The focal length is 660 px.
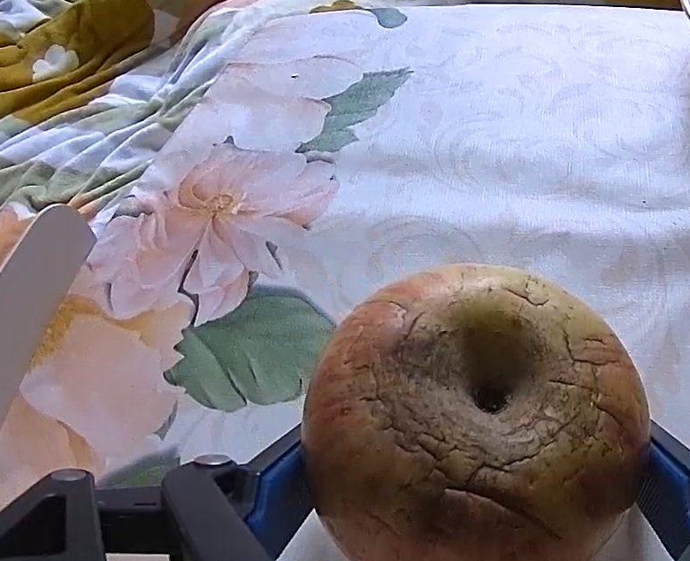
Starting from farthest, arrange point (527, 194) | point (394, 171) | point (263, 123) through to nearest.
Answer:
point (263, 123) > point (394, 171) > point (527, 194)

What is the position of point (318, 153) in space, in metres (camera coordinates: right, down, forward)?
(-0.012, -0.052, 0.268)

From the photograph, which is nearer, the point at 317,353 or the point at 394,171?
the point at 317,353

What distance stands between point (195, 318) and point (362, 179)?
82mm

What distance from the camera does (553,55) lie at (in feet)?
0.929

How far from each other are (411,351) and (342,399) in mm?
14

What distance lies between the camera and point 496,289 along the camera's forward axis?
0.114m

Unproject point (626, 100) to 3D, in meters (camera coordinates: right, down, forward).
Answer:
(0.115, -0.076, 0.249)

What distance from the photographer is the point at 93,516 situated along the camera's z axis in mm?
86

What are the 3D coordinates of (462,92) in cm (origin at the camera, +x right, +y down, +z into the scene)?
(4.9, -8.2, 27.6)

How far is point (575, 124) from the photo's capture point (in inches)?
9.63

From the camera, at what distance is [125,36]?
2.762 feet

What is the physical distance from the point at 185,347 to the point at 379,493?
129 millimetres

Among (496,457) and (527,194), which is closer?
(496,457)

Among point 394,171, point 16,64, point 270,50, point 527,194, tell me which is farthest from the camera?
point 16,64

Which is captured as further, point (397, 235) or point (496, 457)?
point (397, 235)

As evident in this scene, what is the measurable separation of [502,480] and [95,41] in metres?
0.910

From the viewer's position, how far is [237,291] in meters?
0.226

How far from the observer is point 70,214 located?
0.234 metres

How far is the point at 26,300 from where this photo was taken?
21.7cm

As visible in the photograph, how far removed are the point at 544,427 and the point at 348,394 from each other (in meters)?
0.032

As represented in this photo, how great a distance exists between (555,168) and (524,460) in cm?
15.8

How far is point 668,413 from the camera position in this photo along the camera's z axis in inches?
6.18
